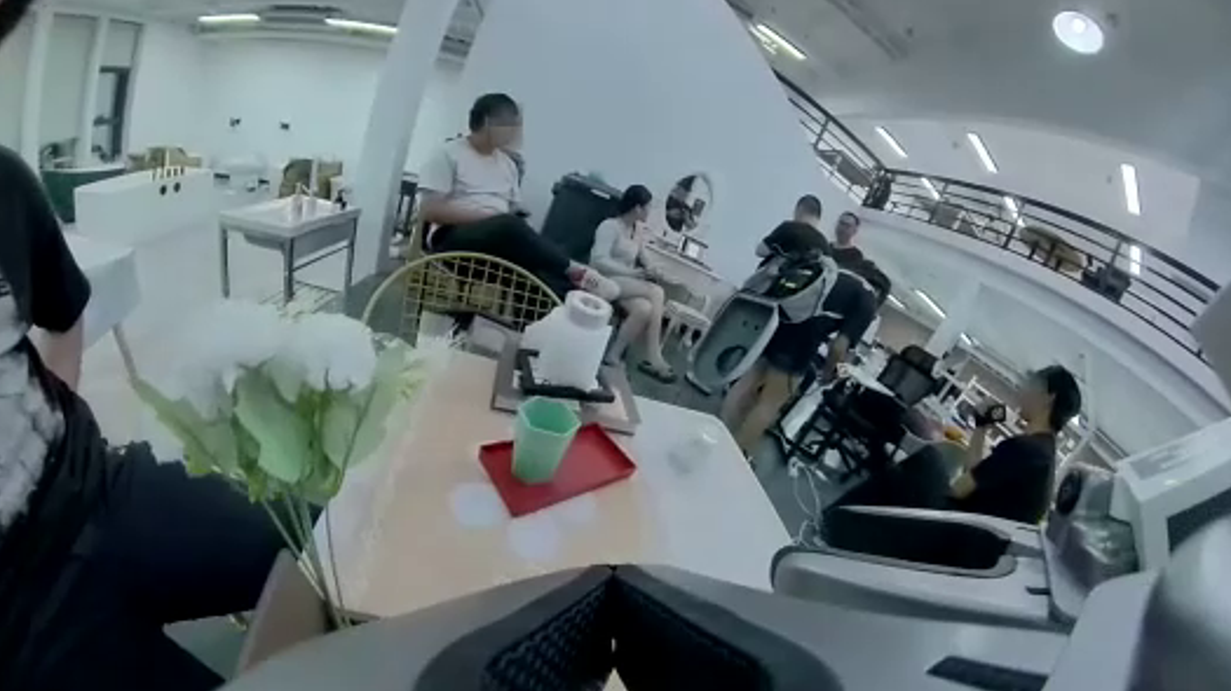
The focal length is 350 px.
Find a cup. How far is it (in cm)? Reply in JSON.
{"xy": [547, 441], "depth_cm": 38.4}
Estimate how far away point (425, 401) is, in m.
0.46
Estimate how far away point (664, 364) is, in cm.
223.4
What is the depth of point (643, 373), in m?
2.31
